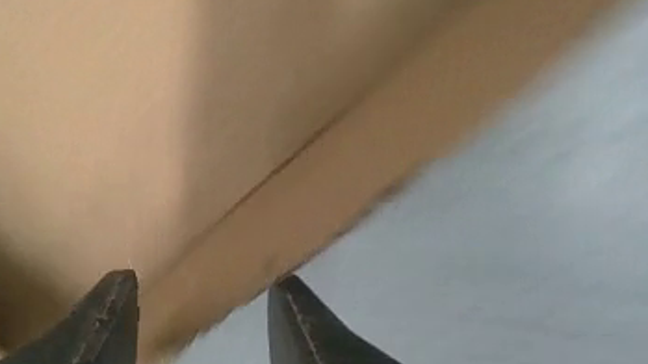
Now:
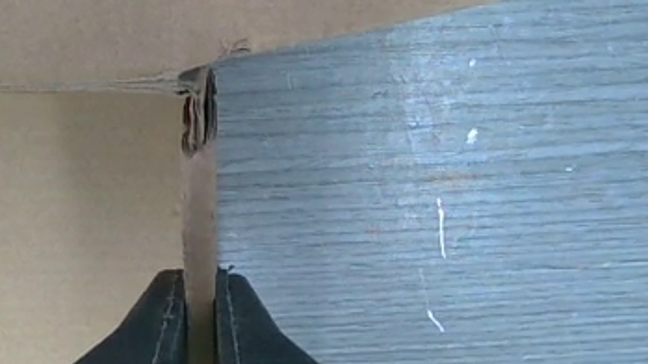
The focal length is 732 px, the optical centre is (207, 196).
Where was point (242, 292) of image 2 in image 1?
on the gripper
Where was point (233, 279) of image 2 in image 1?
on the gripper
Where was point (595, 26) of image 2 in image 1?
out of view
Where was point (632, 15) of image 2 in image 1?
out of view
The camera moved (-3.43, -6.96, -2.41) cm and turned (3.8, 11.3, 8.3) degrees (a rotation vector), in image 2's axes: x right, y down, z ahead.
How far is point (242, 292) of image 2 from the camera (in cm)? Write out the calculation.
In image 1: it moves with the camera, so can't triangulate
Estimated depth ≈ 12.8 cm
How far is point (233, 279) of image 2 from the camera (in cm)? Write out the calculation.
In image 1: it moves with the camera, so can't triangulate
Estimated depth ≈ 13.4 cm
